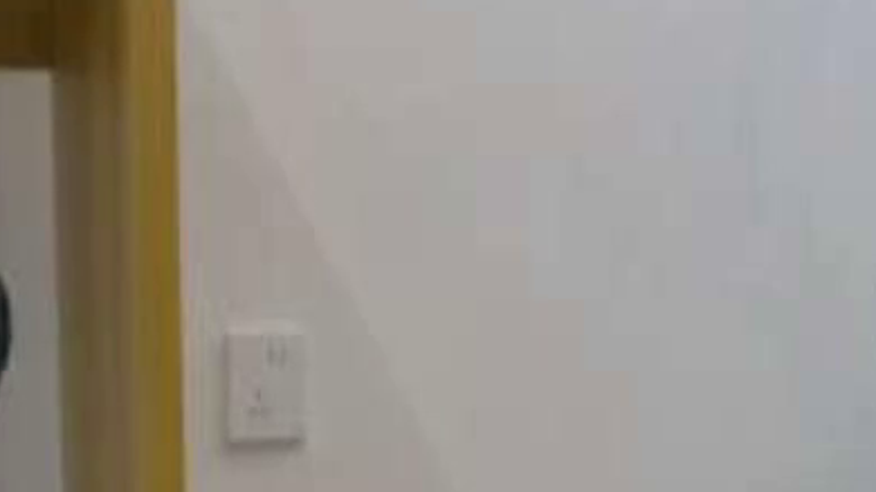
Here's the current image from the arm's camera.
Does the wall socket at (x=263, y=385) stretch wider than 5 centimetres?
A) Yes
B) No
A) Yes
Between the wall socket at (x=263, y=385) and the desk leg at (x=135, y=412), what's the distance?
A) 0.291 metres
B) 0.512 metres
B) 0.512 metres
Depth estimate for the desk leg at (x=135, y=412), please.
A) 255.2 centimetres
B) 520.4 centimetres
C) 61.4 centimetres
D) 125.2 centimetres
C) 61.4 centimetres
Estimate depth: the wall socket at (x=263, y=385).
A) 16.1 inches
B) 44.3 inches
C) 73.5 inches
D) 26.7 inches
B) 44.3 inches
